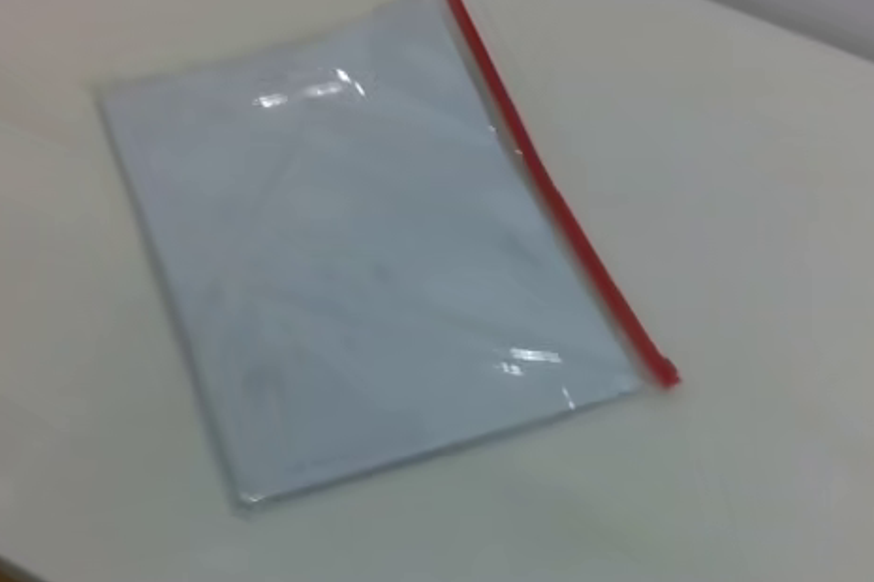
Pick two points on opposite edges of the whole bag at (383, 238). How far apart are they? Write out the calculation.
Real size ~ 23.1 cm
Edge pixels: (170, 309), (550, 184)
Apparent size = sqrt((550 - 170)**2 + (309 - 184)**2) = 400 px
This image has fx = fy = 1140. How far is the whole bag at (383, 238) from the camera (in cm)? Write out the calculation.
Depth = focal length * real size / apparent size = 1140 * 23.1 / 400 = 65.8 cm
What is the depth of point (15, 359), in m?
0.578
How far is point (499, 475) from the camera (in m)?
0.559
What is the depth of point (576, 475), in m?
0.562
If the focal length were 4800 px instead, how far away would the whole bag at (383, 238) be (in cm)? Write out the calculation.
Depth = focal length * real size / apparent size = 4800 * 23.1 / 400 = 277.2 cm
